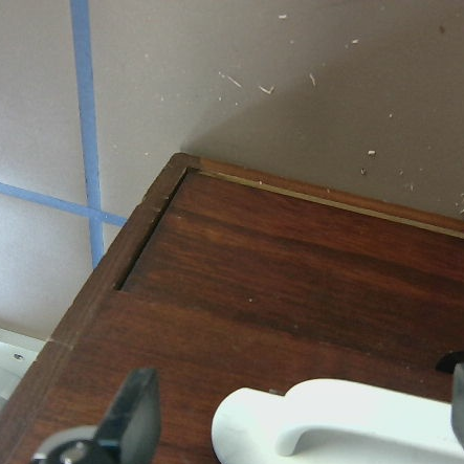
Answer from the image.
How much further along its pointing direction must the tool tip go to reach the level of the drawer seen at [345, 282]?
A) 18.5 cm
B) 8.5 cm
B)

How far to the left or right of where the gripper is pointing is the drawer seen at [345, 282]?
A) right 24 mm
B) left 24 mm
A)

